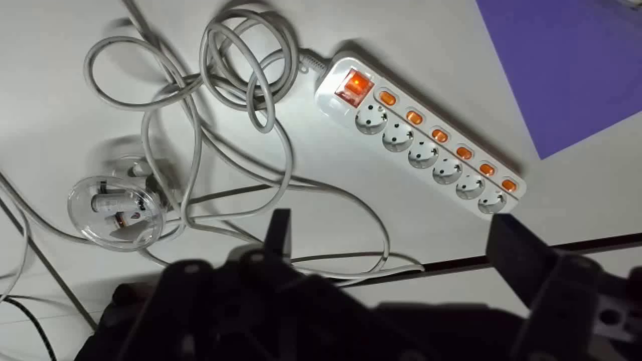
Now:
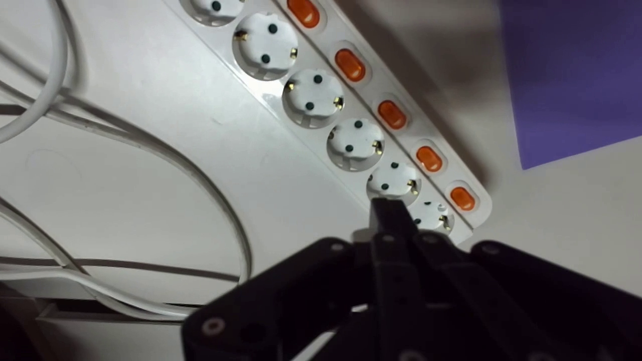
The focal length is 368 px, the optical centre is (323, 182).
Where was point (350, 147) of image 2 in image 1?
[442, 171]
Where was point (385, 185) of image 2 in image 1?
[464, 186]
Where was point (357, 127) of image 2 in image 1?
[445, 160]
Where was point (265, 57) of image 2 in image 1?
[393, 138]
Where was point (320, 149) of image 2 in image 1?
[429, 177]
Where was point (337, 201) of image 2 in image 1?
[436, 198]
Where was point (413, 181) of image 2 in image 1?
[479, 181]
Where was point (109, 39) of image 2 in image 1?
[310, 145]
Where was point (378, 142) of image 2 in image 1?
[457, 165]
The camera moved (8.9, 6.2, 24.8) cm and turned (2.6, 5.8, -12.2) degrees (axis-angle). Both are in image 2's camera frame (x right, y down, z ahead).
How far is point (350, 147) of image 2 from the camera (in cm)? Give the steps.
Same point in image 1: (442, 171)
Lens distortion: small
Without the rotation = (442, 171) rotated by (-2.6, -5.8, 12.2) degrees = (400, 209)
Parallax in y = 209 - 147 = 62 px
Pixels from centre = 209 - 182 = 27 px
Depth = (focal length × move down - pixels from centre × move ahead) / parallax = (368 × 6.2 - 27 × 24.8) / 62 = (2281.6 - 669.6) / 62 = 1612 / 62 = 26.0 cm
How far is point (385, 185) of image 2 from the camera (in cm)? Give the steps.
Same point in image 1: (464, 186)
Lens distortion: small
Without the rotation = (464, 186) rotated by (-2.6, -5.8, 12.2) degrees = (418, 227)
Parallax in y = 227 - 185 = 42 px
Pixels from centre = 227 - 182 = 45 px
Depth = (focal length × move down - pixels from centre × move ahead) / parallax = (368 × 6.2 - 45 × 24.8) / 42 = (2281.6 - 1116) / 42 = 1165.6 / 42 = 27.8 cm
